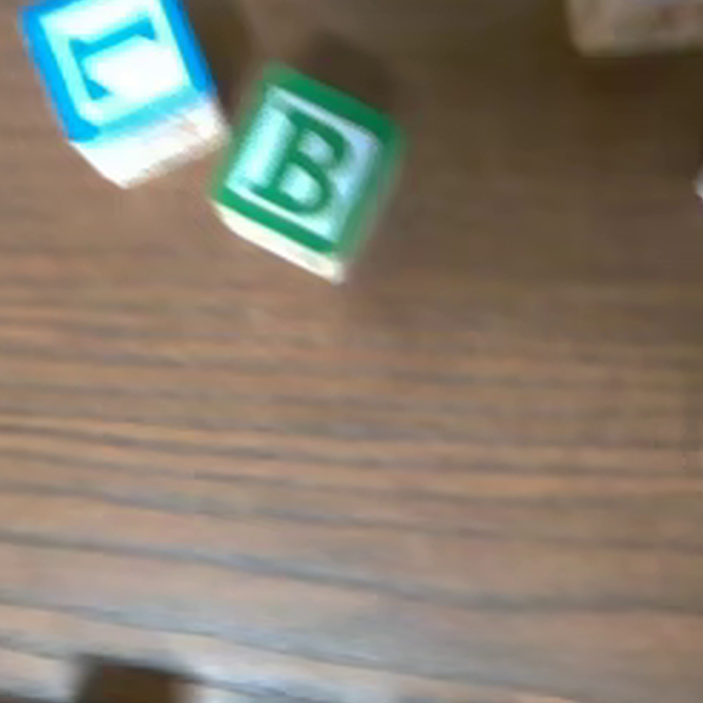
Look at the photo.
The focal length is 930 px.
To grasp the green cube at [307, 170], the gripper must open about 0.032 m.
